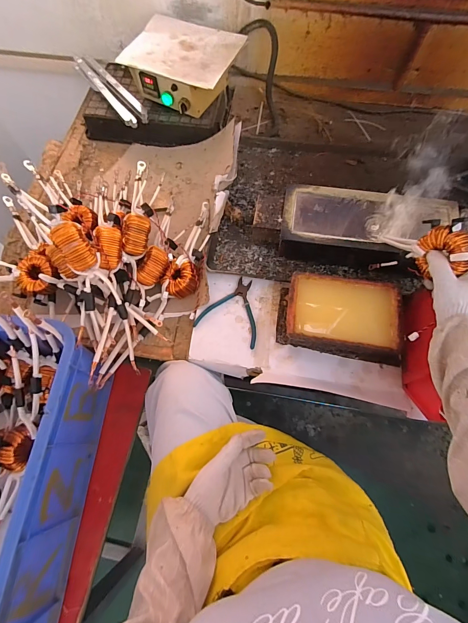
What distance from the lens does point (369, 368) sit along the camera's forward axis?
0.577 m

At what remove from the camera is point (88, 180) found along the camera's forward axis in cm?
78.9

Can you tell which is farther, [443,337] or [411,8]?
[411,8]

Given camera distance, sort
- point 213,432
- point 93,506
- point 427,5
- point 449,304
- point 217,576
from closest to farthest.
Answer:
point 217,576 → point 449,304 → point 213,432 → point 93,506 → point 427,5

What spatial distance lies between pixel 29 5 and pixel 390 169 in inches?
39.83

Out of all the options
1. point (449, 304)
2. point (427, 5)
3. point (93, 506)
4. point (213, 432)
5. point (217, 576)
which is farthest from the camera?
point (427, 5)

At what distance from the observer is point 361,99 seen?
2.833 feet

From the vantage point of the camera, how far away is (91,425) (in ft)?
1.971

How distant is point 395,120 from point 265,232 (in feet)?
1.901

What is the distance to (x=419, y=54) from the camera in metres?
0.771

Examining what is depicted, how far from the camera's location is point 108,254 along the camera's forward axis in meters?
0.582

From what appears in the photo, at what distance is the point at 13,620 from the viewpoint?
1.377 ft

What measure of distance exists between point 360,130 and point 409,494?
1209mm

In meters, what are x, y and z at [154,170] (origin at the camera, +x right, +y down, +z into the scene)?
(-0.205, -0.361, 0.793)

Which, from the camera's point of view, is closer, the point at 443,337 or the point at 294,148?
the point at 443,337

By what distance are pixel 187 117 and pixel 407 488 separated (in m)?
1.395

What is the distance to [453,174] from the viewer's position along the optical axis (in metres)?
0.741

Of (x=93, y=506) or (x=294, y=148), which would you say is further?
(x=294, y=148)

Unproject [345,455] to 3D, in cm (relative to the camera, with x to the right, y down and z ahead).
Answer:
(41.9, 54.4, 117.9)

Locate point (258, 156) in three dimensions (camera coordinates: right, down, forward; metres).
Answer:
(0.062, -0.391, 0.782)

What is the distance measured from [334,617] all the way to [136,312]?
1.672 ft

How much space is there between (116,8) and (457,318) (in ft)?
3.400

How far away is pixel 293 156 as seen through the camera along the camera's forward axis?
2.563 feet
